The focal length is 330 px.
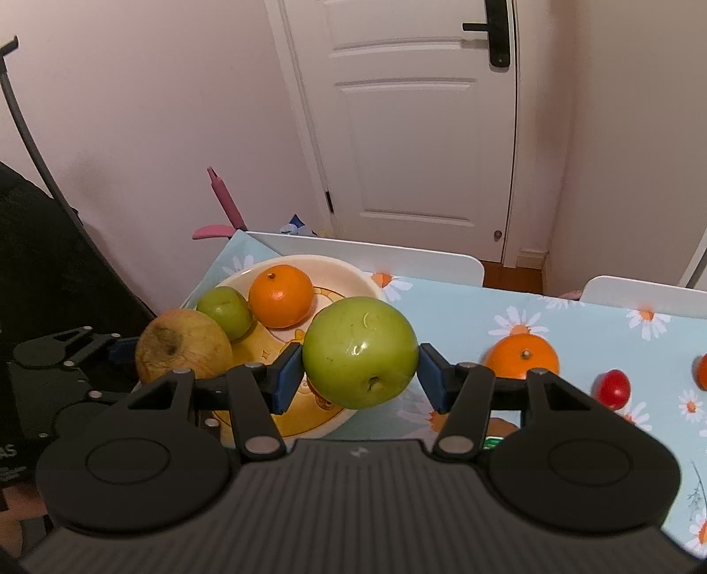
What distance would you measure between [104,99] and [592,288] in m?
0.92

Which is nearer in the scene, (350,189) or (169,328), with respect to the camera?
(169,328)

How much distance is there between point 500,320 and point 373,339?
0.20 metres

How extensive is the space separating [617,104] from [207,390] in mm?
789

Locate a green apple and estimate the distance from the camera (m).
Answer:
(360, 351), 0.119 m

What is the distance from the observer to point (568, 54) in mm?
686

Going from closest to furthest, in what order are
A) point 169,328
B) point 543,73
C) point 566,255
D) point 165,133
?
point 169,328 < point 165,133 < point 543,73 < point 566,255

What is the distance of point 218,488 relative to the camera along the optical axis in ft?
0.14

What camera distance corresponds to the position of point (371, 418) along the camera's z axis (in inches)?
9.32

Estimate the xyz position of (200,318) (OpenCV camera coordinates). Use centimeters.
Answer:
(-10.8, 3.3, 20.9)

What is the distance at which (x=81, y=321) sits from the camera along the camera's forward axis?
16.00 inches

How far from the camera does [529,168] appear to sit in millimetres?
1015

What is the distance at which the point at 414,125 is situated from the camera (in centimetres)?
107.4

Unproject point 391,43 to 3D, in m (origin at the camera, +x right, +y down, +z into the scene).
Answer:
(0.113, -0.742, 0.890)

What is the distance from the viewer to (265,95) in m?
1.02

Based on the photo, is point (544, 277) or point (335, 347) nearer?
point (335, 347)

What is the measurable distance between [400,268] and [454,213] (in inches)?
40.63

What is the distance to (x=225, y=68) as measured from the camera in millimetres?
820
